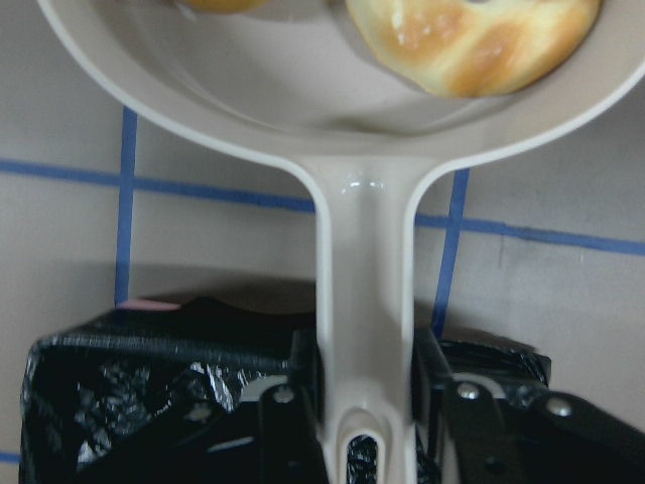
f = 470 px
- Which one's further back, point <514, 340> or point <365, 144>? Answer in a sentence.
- That would be point <514, 340>.
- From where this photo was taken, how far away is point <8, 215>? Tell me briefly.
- 13.4 inches or so.
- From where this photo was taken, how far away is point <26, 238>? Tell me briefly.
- Roughly 13.5 inches.
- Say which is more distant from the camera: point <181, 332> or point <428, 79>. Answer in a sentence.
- It's point <181, 332>.
